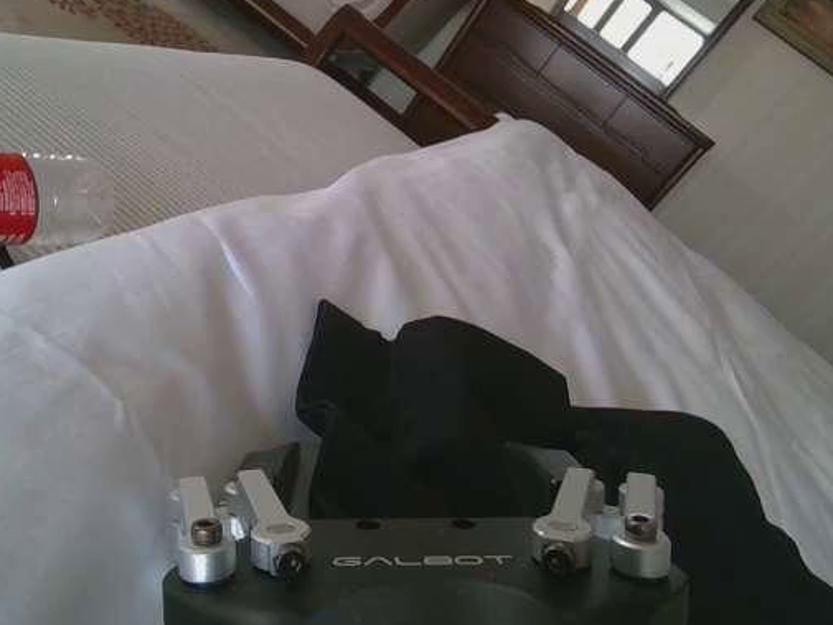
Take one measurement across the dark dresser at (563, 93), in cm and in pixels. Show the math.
Actual size: about 114.5 cm
Opposite edges: (466, 23), (680, 177)
Size in pixels = sqrt((680 - 466)^2 + (177 - 23)^2) = 264 px
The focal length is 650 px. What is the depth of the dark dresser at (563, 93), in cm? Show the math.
Depth = focal length * actual size / size in pixels = 650 * 114.5 / 264 = 281.9 cm
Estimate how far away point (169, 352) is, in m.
0.190
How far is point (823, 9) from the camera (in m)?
2.816
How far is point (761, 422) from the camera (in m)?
0.560
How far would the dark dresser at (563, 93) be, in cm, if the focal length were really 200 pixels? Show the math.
Depth = focal length * actual size / size in pixels = 200 * 114.5 / 264 = 86.7 cm
